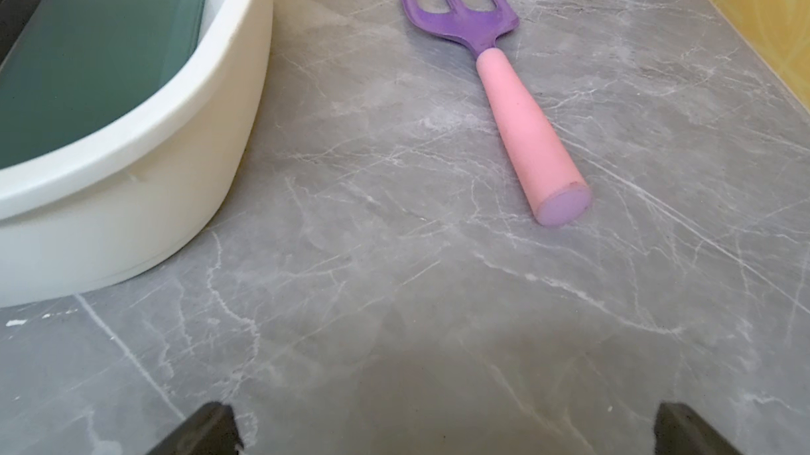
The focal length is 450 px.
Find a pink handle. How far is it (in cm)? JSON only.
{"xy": [554, 187], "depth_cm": 19.1}
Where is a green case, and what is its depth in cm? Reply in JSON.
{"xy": [107, 40], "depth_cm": 21.7}
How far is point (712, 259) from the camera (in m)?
0.202
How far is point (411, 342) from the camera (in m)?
0.170
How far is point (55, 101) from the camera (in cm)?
18.8
